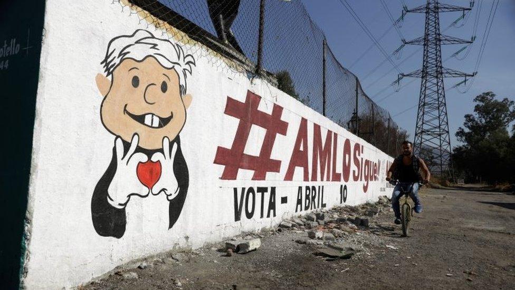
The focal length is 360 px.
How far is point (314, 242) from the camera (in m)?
4.588
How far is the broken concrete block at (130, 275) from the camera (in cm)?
284.2
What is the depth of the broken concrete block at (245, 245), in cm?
393.6
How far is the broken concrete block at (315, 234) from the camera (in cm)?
486.7
